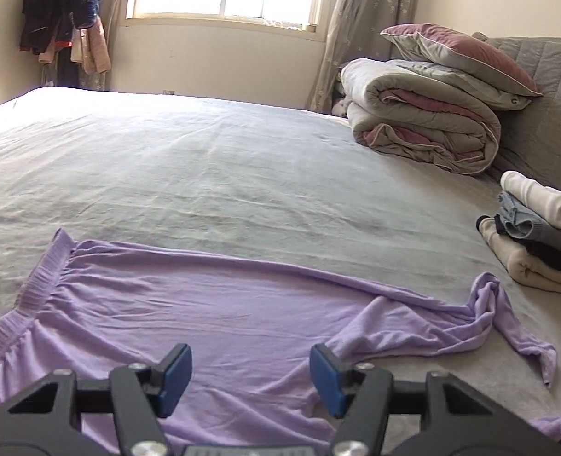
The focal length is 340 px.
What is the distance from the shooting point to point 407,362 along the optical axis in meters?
0.27

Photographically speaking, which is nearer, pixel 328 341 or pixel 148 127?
pixel 328 341

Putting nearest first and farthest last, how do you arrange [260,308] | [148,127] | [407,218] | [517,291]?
1. [260,308]
2. [517,291]
3. [407,218]
4. [148,127]

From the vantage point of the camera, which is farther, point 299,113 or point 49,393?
point 299,113

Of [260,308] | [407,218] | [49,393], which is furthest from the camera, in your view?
[407,218]

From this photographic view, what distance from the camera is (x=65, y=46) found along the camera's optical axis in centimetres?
174.8

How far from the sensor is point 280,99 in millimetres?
2410

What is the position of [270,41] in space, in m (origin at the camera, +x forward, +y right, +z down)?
(2.229, -0.044, -1.357)

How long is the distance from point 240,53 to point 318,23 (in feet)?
2.00

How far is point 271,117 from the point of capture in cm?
118.1

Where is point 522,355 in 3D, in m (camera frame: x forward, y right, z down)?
(0.297, 0.277, 0.130)

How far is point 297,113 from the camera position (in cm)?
136.2

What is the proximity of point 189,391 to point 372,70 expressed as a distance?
1122 millimetres

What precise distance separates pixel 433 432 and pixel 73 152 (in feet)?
2.37

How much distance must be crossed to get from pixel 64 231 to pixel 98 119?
0.70 m

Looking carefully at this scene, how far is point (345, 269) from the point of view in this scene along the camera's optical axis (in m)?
0.39

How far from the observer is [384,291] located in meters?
0.34

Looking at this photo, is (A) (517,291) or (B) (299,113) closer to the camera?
(A) (517,291)

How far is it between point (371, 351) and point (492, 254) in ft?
1.28

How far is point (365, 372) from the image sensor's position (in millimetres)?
96

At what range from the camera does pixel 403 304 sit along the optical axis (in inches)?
13.27

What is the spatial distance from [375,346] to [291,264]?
0.13m

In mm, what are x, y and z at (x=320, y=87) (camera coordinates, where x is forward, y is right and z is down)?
(2240, 292, -975)
